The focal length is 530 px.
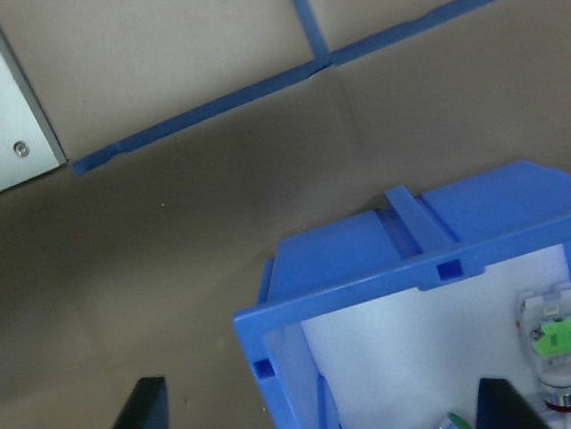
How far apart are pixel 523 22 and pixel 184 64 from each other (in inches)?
8.63

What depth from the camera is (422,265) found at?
0.781 ft

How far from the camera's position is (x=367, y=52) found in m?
0.346

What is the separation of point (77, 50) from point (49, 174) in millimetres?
88

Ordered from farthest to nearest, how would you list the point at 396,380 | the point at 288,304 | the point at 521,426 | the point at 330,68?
the point at 396,380 > the point at 330,68 > the point at 288,304 > the point at 521,426

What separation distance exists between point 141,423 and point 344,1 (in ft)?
0.974

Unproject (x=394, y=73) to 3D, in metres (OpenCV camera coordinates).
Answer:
(0.071, -0.093, 0.352)

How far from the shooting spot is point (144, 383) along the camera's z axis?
136 mm

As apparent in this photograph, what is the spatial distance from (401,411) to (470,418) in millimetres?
51

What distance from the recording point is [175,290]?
39.4 cm

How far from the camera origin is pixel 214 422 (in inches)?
16.65

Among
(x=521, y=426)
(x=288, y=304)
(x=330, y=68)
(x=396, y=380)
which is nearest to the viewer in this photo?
(x=521, y=426)

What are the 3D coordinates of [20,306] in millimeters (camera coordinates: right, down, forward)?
(-203, 71, 401)

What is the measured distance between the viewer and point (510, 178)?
332 mm

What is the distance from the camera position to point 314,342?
0.387 meters

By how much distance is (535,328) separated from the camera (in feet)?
1.152

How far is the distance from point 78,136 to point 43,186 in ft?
0.151

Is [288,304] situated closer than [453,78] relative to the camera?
Yes

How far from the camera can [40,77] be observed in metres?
0.356

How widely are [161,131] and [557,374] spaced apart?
0.304 meters

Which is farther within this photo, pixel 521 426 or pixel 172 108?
pixel 172 108

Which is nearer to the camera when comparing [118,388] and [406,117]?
[406,117]

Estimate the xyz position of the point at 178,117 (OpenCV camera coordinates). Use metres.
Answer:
(-0.073, -0.066, 0.360)
